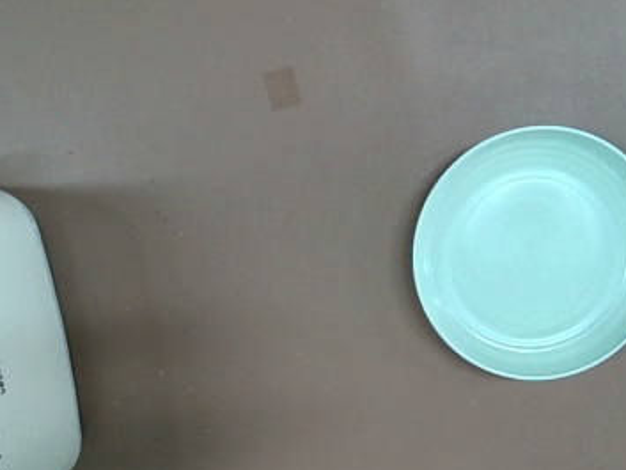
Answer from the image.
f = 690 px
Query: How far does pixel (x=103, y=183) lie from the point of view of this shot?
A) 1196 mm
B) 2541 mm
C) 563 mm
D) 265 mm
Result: C) 563 mm
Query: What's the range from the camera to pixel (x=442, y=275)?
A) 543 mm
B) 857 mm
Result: A) 543 mm
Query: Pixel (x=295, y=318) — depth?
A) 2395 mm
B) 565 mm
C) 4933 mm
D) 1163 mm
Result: B) 565 mm
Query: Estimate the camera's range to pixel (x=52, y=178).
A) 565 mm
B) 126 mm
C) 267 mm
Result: A) 565 mm
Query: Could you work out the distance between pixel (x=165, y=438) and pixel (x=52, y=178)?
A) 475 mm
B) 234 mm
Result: B) 234 mm
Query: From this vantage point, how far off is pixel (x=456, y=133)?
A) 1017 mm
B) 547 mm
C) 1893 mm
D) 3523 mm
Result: B) 547 mm
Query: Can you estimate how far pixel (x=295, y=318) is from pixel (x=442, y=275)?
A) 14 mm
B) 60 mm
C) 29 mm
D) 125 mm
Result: D) 125 mm
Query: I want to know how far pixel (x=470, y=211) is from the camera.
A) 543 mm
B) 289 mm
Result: A) 543 mm
